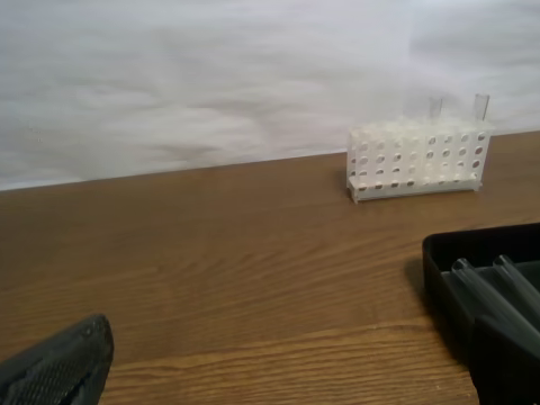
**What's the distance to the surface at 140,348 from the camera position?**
31.3 centimeters

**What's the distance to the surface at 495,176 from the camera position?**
52.3 centimeters

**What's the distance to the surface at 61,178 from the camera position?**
62.9 centimeters

